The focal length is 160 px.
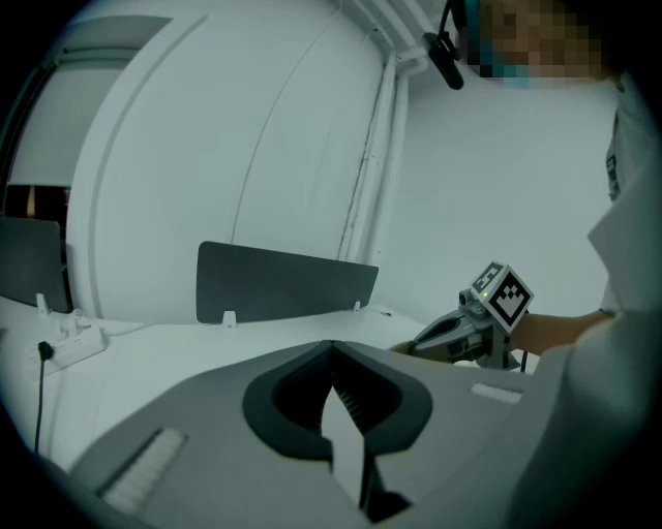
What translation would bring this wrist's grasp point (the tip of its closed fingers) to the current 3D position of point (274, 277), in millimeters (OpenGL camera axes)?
(-181, 11, -353)

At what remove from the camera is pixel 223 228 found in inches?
16.89

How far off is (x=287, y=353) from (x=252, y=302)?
0.419 metres

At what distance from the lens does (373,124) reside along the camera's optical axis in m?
0.694

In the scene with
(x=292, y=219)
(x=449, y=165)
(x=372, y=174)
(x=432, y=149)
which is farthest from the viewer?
(x=432, y=149)

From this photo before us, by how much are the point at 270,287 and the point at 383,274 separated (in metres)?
0.754

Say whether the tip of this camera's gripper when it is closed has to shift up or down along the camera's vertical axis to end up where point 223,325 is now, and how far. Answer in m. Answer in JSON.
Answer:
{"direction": "down", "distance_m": 0.127}

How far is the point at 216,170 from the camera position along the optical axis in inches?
14.45

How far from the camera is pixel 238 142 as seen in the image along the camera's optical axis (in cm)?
38.0

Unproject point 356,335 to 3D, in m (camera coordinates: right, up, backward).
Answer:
(0.097, -0.276, -0.565)

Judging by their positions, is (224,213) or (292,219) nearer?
(224,213)

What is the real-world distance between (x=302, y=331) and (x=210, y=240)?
42.1cm

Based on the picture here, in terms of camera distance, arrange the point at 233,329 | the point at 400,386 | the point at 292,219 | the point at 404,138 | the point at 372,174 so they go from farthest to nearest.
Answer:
the point at 404,138 → the point at 372,174 → the point at 292,219 → the point at 233,329 → the point at 400,386

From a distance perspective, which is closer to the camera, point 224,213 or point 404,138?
point 224,213

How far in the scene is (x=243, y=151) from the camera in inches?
15.76

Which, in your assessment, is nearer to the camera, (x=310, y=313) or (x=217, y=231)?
(x=217, y=231)

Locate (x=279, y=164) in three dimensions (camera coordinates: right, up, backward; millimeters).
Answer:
(-185, 359, -495)

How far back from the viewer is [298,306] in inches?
21.94

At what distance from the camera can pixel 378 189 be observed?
87.1cm

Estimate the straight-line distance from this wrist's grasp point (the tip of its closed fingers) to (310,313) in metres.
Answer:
0.526

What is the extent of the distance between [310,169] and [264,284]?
0.482 m

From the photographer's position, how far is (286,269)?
0.481 meters

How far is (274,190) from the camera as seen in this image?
511 millimetres

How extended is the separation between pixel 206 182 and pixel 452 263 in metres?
1.138

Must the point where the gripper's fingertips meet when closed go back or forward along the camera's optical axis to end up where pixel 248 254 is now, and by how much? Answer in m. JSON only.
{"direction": "forward", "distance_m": 0.284}

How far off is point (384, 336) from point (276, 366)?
63.9 cm

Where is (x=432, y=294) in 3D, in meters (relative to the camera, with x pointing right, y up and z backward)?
(0.585, -0.180, -0.797)
